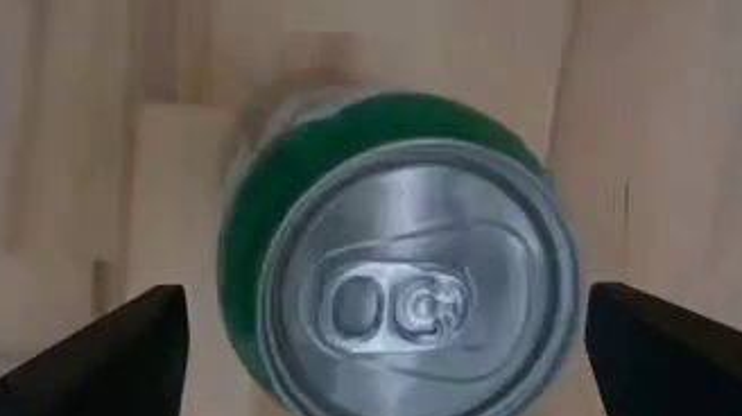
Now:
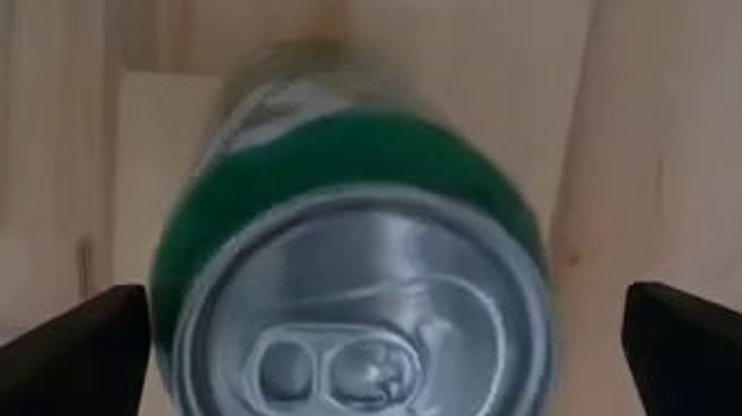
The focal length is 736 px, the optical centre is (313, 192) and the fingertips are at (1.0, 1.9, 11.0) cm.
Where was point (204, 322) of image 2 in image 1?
[283, 265]
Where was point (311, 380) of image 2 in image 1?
[379, 313]
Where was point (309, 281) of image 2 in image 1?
[376, 223]
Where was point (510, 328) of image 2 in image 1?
[542, 267]
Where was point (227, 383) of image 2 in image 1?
[302, 322]
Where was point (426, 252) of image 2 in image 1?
[472, 199]
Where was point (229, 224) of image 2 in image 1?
[312, 175]
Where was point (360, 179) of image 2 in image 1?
[418, 136]
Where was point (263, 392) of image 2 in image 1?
[336, 327]
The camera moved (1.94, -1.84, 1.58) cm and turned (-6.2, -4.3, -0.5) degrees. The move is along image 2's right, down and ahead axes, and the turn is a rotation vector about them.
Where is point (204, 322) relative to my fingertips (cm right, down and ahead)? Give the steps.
In image 1: (283, 265)
Lens distortion: small
With the camera's turn undone = (283, 265) rotated by (6.2, 4.3, 0.5) degrees = (338, 185)
Shift in y = 185 - 322 = -137 px
Pixels from centre = 185 - 192 = -7 px
Depth = (focal length × move down - pixels from centre × move ahead) / shift = (736 × (-1.84) - (-7) × 1.58) / (-137) = (-1354.24 - (-11.06)) / (-137) = -1343.18 / (-137) = 9.8 cm
Right of the camera = (x - centre x) × depth / focal length = (204 - 313) × 9.8 / 736 = -1.5 cm
Down from the camera = (y - centre y) × depth / focal length = (322 - 192) × 9.8 / 736 = 1.7 cm
From the fingertips = (right, down, depth) - fingertips = (-1.5, 1.7, 9.8) - (1.0, 1.9, 11.0) = (-2.5, -0.2, -1.2) cm
Between the fingers? maybe
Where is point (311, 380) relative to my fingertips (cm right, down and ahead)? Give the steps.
In image 1: (379, 313)
Lens distortion: small
With the camera's turn undone = (379, 313) rotated by (6.2, 4.3, 0.5) degrees = (433, 234)
Shift in y = 234 - 380 = -146 px
Pixels from centre = 234 - 192 = 42 px
Depth = (focal length × move down - pixels from centre × move ahead) / shift = (736 × (-1.84) - 42 × 1.58) / (-146) = (-1354.24 - 66.36) / (-146) = -1420.6 / (-146) = 9.7 cm
Right of the camera = (x - centre x) × depth / focal length = (311 - 313) × 9.7 / 736 = 0.0 cm
Down from the camera = (y - centre y) × depth / focal length = (380 - 192) × 9.7 / 736 = 2.5 cm
From the fingertips = (right, down, depth) - fingertips = (0.0, 2.5, 9.7) - (1.0, 1.9, 11.0) = (-1.0, 0.6, -1.3) cm
Between the fingers? yes
